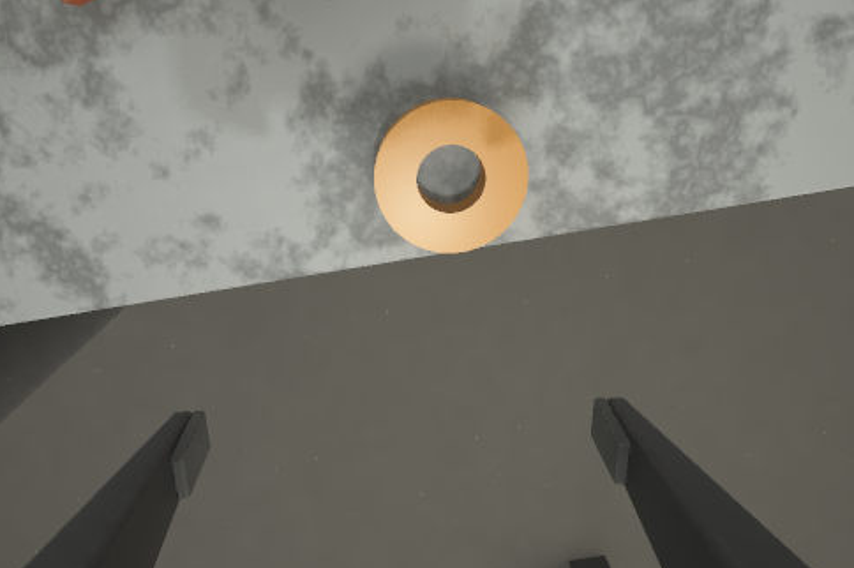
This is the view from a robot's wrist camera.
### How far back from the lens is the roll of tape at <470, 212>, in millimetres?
290 millimetres

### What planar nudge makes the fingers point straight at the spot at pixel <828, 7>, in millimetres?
right 199 millimetres, up 89 millimetres

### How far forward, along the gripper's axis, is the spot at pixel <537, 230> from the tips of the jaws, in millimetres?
181 millimetres

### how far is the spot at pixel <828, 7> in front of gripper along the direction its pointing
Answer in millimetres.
186 millimetres

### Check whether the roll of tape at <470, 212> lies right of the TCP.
yep

